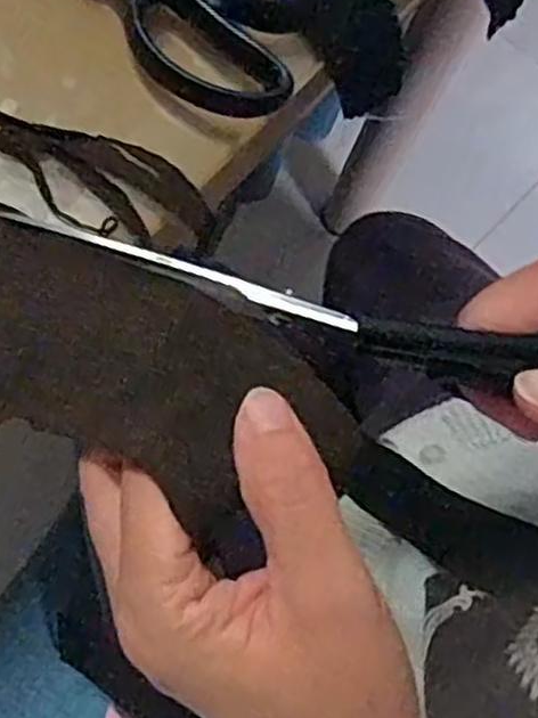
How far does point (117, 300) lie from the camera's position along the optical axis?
0.256 metres

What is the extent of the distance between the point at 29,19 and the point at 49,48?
0.016 m

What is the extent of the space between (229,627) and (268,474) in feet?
0.129

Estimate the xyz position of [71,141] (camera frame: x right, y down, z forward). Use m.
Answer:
(-0.072, -0.079, 0.281)

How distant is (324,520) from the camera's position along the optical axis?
19.9cm

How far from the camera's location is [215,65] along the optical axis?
1.022ft

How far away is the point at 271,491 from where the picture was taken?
0.198 meters

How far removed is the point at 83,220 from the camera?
278 millimetres

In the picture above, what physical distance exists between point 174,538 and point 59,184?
0.142 m

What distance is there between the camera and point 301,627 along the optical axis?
198 millimetres

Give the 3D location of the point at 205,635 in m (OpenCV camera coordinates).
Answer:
(-0.016, 0.067, 0.200)

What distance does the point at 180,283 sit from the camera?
10.07 inches

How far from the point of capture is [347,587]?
199mm

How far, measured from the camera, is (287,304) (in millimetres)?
253

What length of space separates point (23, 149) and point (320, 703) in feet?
0.659

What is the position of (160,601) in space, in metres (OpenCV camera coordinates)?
(-0.028, 0.059, 0.200)

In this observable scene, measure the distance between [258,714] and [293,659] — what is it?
0.017 meters
